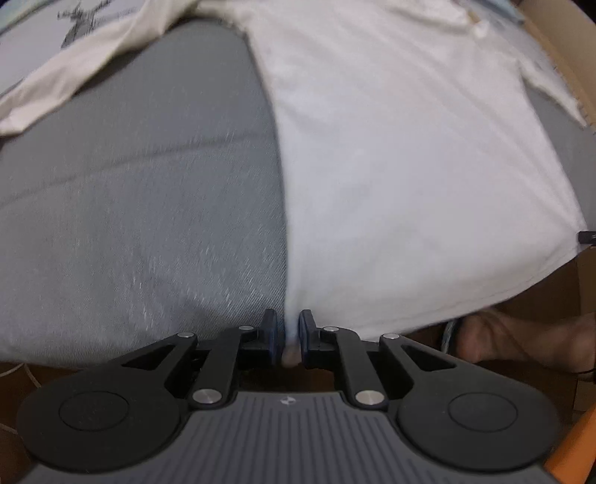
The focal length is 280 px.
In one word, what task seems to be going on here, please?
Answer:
Folding
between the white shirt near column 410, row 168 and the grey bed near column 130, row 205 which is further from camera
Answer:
The white shirt.
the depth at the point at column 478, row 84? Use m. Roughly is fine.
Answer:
Approximately 0.25 m.
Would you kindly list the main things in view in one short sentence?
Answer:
A white shirt on a grey padded surface, a black gripper, a person's foot and part of an orange object are in view.
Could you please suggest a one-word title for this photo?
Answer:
Laundry
